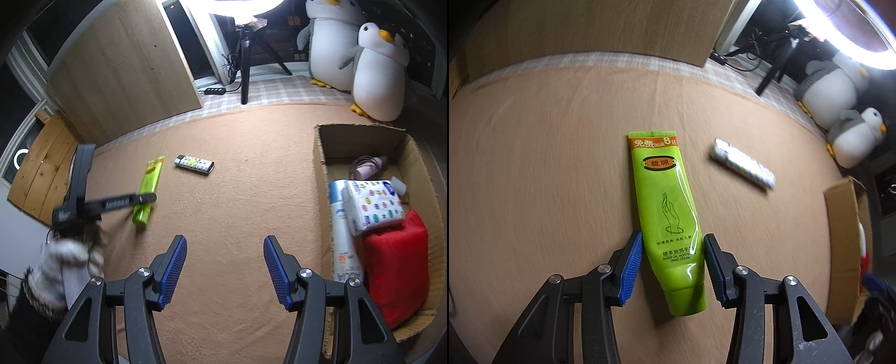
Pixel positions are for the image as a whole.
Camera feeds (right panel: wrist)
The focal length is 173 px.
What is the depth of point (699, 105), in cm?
19.4
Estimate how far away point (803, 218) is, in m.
0.186
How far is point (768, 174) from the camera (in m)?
0.174
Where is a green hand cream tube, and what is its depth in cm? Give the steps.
Pixel: (669, 220)
Edge pixels: (640, 226), (698, 218)
Apparent size = √((698 - 640)² + (226 - 218)²) = 59 px
True size ≈ 4.1 cm
Depth = focal length · true size / apparent size = 173 · 4.1 / 59 = 12.0 cm
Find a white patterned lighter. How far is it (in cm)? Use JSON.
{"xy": [742, 162], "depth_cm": 16.7}
